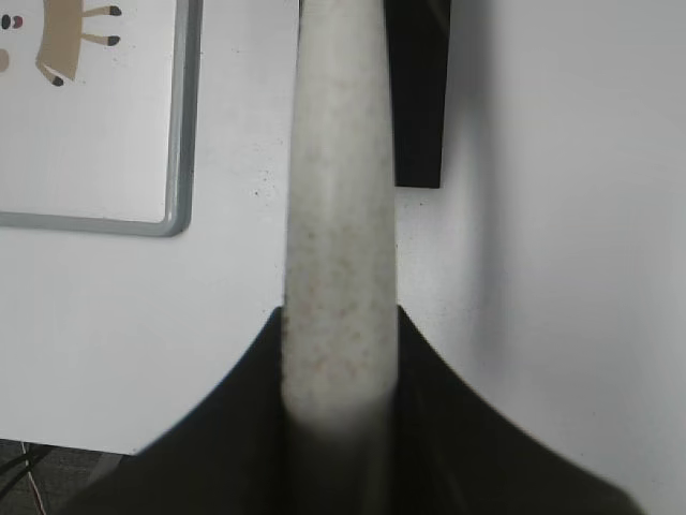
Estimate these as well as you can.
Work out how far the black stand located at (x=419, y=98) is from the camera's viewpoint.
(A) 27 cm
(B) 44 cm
(A)

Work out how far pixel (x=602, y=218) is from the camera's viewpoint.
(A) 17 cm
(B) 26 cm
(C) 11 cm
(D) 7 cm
(B)

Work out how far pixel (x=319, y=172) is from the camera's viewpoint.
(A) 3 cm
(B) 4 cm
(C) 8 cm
(C)

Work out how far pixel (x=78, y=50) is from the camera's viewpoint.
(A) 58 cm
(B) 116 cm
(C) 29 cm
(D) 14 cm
(C)

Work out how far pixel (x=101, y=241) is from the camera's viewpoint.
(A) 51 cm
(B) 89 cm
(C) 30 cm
(C)

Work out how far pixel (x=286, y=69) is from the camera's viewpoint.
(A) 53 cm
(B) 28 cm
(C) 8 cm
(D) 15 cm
(B)

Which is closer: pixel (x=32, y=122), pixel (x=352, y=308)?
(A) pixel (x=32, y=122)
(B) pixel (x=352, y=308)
(B)

